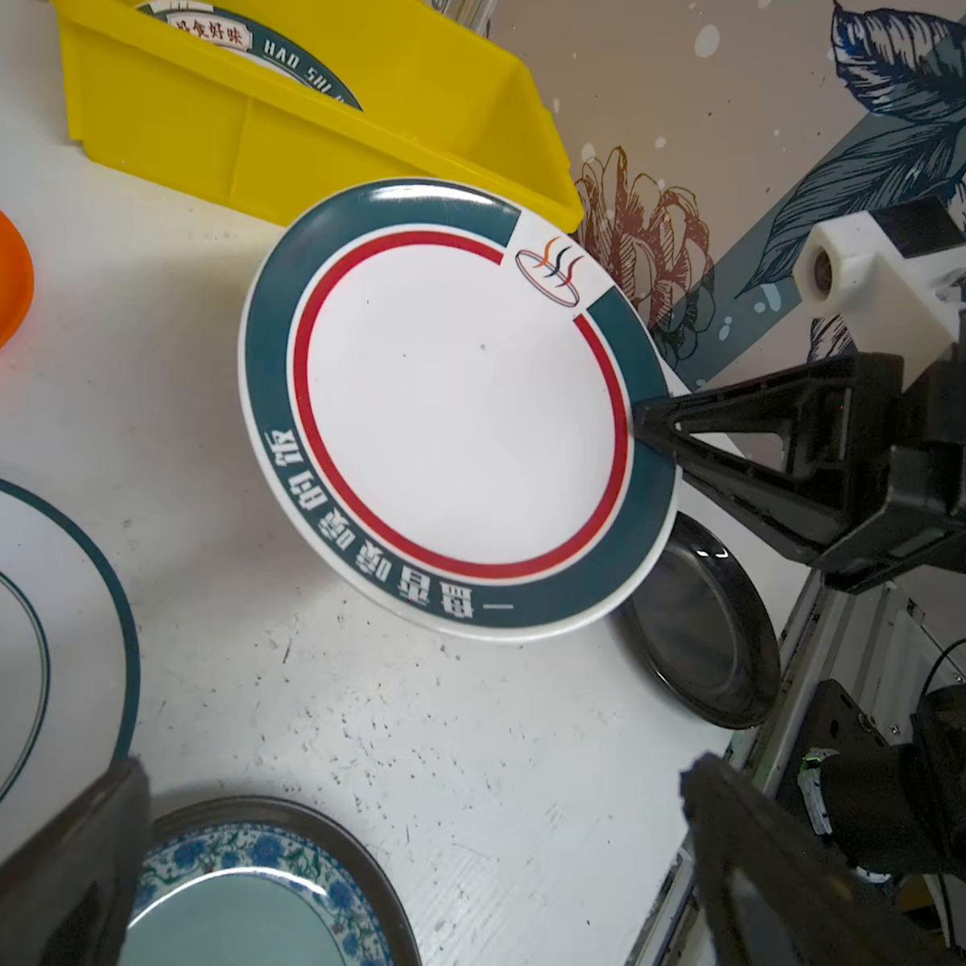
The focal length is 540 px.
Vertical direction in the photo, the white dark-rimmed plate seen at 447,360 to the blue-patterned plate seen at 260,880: down.
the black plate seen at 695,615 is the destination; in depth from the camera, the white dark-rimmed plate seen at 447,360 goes farther
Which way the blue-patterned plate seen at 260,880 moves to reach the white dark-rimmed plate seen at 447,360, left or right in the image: right.
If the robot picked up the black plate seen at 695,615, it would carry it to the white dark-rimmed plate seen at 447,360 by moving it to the left in the frame.
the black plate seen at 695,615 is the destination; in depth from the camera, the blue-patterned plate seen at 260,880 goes farther
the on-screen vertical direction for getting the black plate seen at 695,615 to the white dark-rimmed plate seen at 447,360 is up
